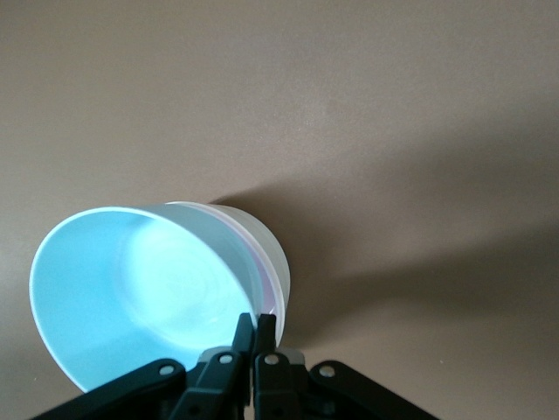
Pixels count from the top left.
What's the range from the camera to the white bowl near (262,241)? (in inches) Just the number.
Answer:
7.8
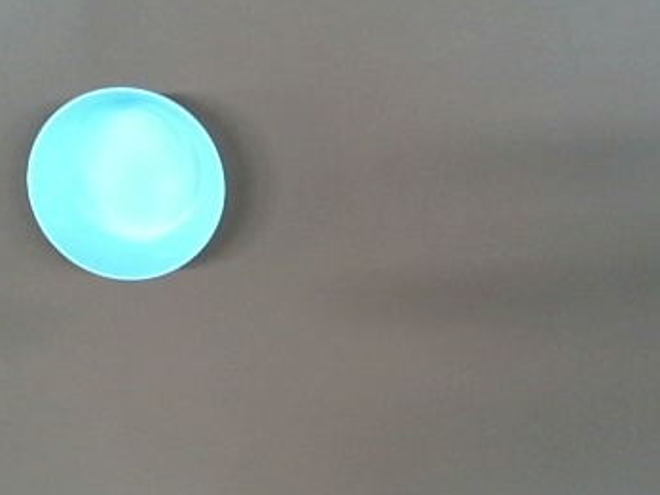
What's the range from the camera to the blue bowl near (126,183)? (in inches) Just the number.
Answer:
19.0
